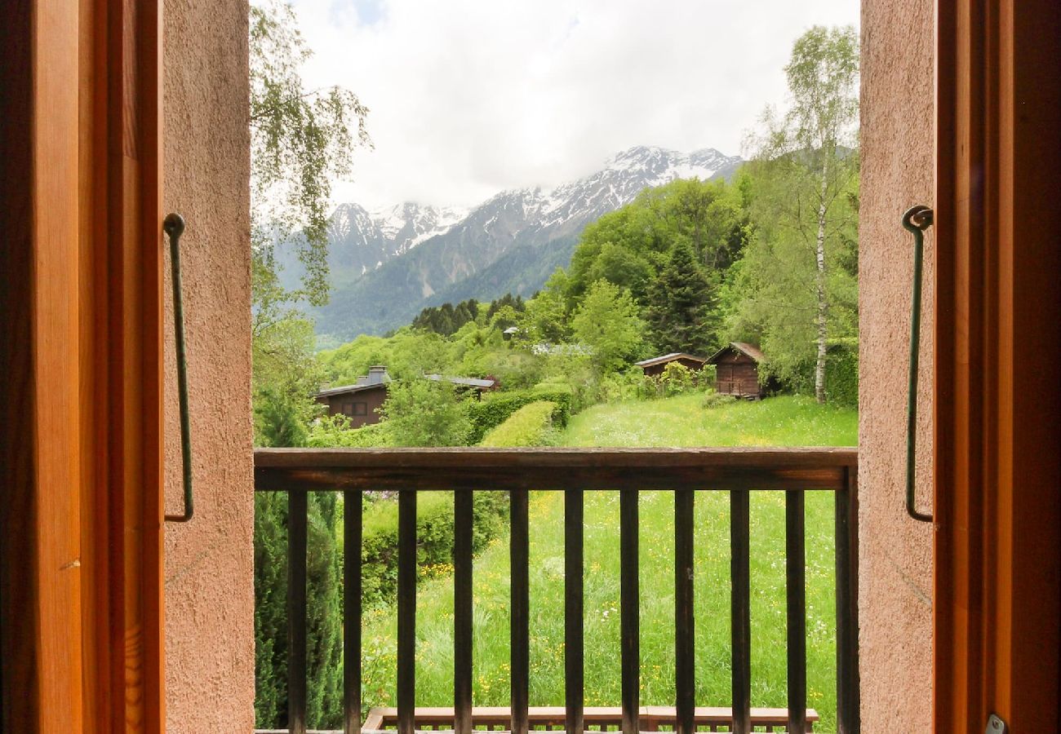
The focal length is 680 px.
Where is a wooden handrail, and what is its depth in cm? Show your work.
Location: (552, 469)
Edge pixels: (255, 469), (858, 461)
Apparent size = √((858 − 255)² + (469 − 461)²) = 603 px
True size ≈ 124.2 cm
Depth = focal length × true size / apparent size = 680 × 124.2 / 603 = 140.1 cm
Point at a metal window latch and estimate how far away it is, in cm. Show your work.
Location: (916, 227)
Edge pixels: (912, 517), (919, 205)
Apparent size = √((919 − 912)² + (517 − 205)²) = 312 px
True size ≈ 38.9 cm
Depth = focal length × true size / apparent size = 680 × 38.9 / 312 = 84.8 cm
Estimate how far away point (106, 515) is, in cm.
75.8
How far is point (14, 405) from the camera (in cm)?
69.5
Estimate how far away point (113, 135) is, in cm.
76.1
